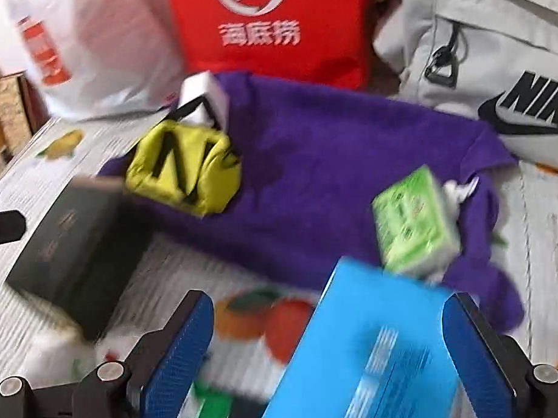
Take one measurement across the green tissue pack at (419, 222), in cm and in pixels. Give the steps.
Actual size ≈ 5.8 cm
Edge pixels: (376, 234), (453, 214)
Apparent size = √((453 − 376)² + (234 − 214)²) = 80 px
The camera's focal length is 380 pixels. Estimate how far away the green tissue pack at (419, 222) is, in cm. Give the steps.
Depth = focal length × actual size ÷ apparent size = 380 × 5.8 ÷ 80 = 27.6 cm
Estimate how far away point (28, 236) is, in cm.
31.4
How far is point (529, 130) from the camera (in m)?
0.320
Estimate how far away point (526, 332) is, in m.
0.229
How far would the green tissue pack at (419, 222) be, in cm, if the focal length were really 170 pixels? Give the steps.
Depth = focal length × actual size ÷ apparent size = 170 × 5.8 ÷ 80 = 12.3 cm
